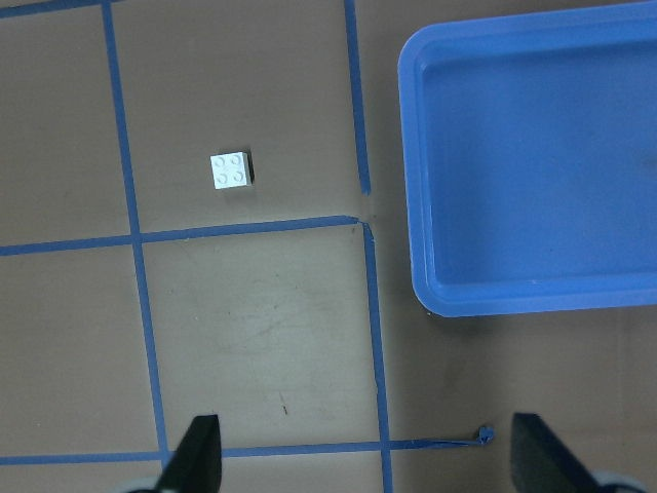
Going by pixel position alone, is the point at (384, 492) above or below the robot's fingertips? below
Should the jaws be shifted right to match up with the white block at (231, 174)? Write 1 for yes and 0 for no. 0
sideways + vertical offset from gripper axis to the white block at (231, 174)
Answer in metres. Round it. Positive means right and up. [-0.11, 0.09]
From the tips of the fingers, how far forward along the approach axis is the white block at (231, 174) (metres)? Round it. 0.31
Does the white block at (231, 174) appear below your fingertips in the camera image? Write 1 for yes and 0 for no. 0
